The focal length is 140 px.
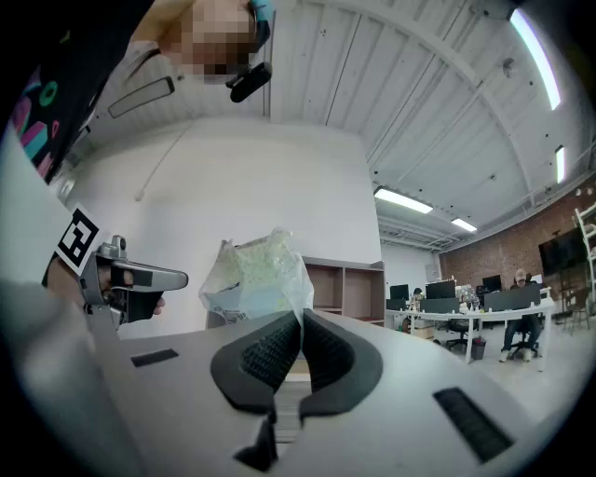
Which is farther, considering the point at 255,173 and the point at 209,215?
the point at 255,173

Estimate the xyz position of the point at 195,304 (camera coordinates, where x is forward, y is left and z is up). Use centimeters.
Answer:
(60.8, 55.8, -35.0)

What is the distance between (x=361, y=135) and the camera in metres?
1.326

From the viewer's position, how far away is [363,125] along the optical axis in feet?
3.954

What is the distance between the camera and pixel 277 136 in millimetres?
1085

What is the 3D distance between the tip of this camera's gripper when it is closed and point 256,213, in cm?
78.4

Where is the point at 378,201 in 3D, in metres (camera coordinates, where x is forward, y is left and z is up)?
(2.375, -1.459, 0.684)

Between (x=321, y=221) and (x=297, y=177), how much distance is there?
1.215 feet

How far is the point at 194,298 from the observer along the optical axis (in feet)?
2.020

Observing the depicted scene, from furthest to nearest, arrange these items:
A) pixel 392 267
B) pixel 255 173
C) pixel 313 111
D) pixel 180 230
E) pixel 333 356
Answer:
pixel 392 267 → pixel 313 111 → pixel 255 173 → pixel 180 230 → pixel 333 356

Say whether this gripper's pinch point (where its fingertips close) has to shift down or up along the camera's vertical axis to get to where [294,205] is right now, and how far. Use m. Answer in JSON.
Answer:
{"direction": "up", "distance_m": 0.263}

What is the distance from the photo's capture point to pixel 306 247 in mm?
804

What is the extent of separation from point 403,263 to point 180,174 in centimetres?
510.2

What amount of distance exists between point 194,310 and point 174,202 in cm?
71.1

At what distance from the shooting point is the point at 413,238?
3478mm

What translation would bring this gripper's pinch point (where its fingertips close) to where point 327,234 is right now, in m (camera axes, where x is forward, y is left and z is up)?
(0.744, -0.174, 0.079)

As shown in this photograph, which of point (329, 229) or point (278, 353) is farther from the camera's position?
point (329, 229)

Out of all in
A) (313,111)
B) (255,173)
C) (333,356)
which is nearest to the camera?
(333,356)

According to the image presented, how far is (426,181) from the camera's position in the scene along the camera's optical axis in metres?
1.706

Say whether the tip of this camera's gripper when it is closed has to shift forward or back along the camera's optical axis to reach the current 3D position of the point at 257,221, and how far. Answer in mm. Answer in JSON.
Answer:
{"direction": "forward", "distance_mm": 700}

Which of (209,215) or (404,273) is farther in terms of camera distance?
(404,273)

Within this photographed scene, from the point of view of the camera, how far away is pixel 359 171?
1086 millimetres

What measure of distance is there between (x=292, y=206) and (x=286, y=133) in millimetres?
801

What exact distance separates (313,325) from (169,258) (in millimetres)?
961

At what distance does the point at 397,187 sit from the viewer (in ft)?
6.589

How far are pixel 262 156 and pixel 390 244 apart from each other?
4184 mm

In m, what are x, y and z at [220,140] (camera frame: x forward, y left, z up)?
(0.988, 0.697, 0.860)
